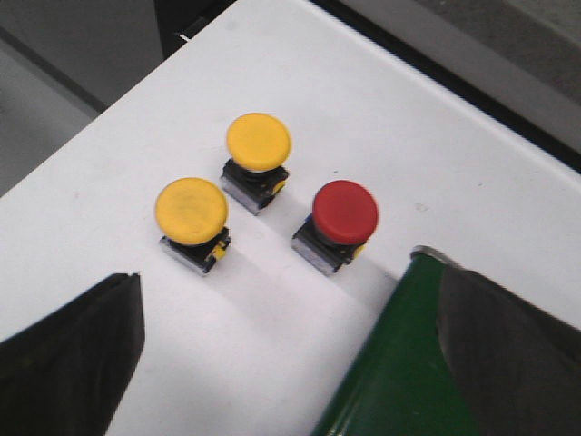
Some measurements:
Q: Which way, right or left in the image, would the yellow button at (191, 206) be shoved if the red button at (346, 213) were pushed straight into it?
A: left
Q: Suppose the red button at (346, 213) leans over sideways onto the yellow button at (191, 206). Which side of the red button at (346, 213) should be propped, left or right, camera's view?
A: left
